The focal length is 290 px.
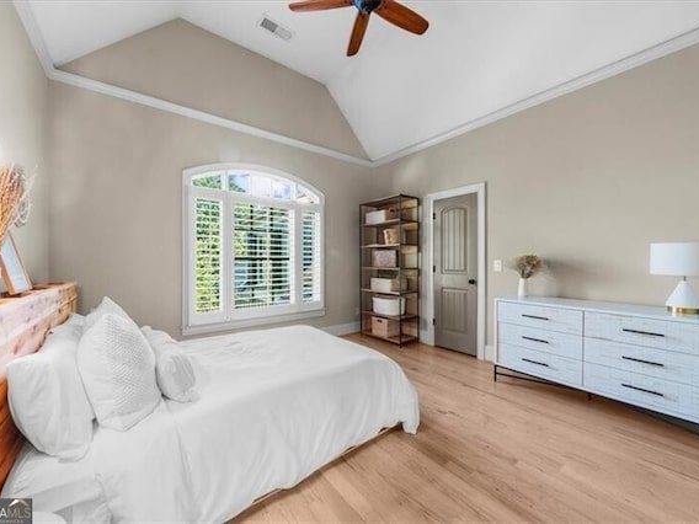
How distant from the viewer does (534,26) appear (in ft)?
8.86

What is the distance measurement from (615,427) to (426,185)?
3.25 meters

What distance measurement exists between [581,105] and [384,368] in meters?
3.13

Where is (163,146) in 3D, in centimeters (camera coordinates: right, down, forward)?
(-204, -125, 321)

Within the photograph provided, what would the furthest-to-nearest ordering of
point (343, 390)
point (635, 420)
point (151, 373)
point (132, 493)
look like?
point (635, 420)
point (343, 390)
point (151, 373)
point (132, 493)

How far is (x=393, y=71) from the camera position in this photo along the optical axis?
12.3 ft

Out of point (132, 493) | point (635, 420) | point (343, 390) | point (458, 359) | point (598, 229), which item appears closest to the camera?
point (132, 493)

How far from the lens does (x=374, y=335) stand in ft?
14.8

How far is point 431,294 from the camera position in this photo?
4.22 metres

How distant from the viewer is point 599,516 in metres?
1.41

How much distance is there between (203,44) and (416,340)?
4.73m

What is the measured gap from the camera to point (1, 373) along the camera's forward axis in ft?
3.38

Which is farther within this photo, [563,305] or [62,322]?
[563,305]

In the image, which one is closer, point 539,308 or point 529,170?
point 539,308

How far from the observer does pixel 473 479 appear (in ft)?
5.39

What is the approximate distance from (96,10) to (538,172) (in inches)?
171

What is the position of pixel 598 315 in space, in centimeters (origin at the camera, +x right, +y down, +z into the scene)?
(198, 43, 233)

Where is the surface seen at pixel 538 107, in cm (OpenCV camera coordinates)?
(202, -165, 314)

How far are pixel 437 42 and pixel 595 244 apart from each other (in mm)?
2637

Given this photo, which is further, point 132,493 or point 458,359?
point 458,359

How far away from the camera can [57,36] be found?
241 centimetres

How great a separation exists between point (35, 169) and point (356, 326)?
13.3ft

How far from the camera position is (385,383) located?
6.61 ft
